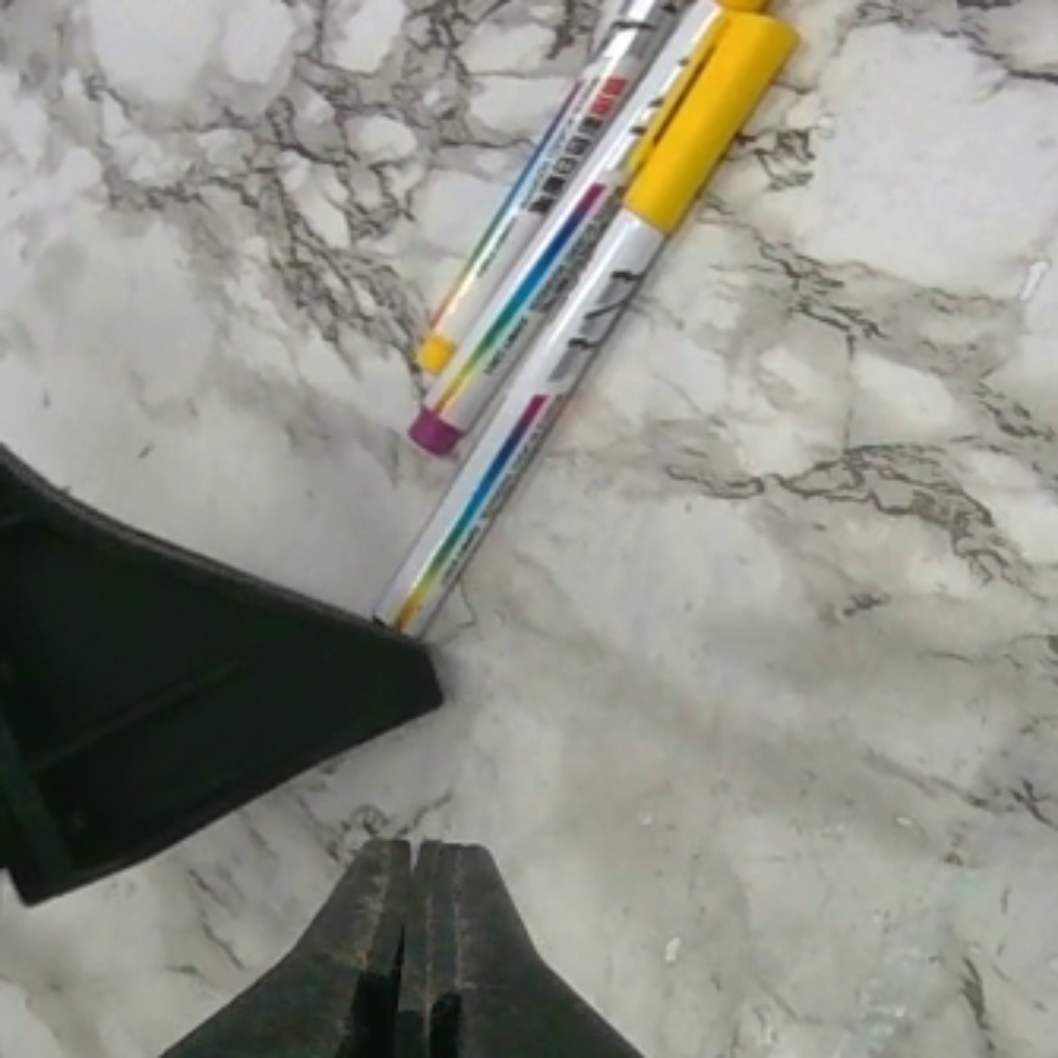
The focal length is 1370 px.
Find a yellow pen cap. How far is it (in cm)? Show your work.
Location: (750, 52)
Opposite edges: (645, 220), (766, 20)
Size in the image = √((766 − 645)² + (220 − 20)²) = 234 px
Real size ≈ 4.0 cm
Distance from the camera = focal length × real size / size in the image = 1370 × 4.0 / 234 = 23.4 cm
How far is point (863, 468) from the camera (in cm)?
22.8
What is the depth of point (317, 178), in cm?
32.9
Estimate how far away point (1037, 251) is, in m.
0.214
